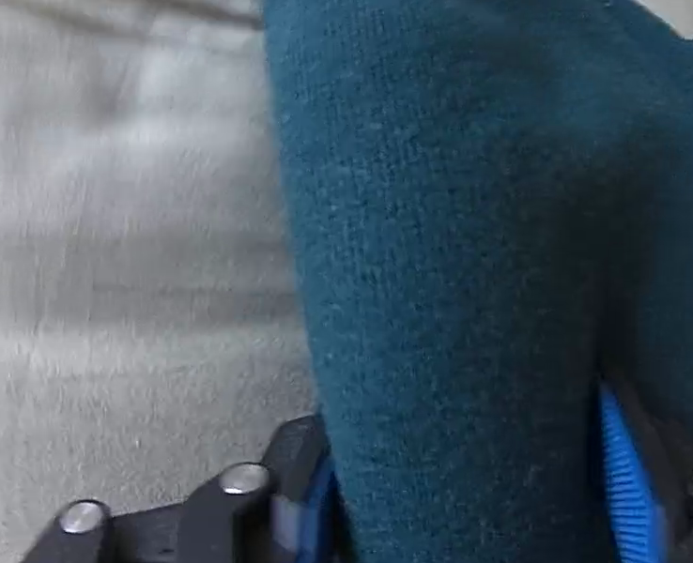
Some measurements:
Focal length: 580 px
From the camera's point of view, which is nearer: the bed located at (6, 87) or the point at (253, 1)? The bed located at (6, 87).
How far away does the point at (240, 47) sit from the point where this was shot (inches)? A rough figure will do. Roughly 6 inches.
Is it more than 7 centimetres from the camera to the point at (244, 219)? Yes.
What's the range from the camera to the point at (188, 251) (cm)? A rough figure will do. Roughly 13 centimetres.
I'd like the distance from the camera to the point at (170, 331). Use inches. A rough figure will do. Roughly 5 inches.
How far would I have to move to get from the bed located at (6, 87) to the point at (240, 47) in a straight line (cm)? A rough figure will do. Roughly 7 centimetres.
